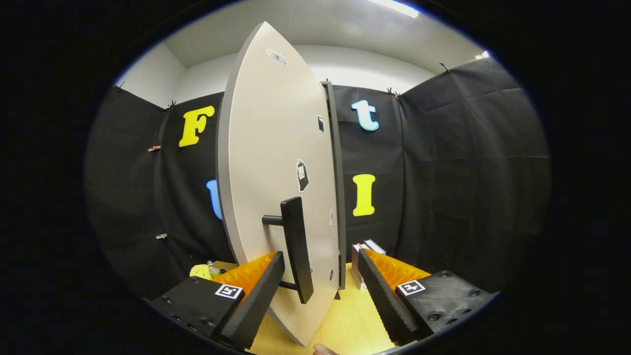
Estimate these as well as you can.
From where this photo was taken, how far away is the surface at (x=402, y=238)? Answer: 103cm.
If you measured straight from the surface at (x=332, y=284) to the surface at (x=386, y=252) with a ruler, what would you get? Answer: 89cm.
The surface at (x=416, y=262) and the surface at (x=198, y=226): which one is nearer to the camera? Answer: The surface at (x=198, y=226).
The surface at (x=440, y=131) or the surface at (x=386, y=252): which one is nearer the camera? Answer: The surface at (x=440, y=131).
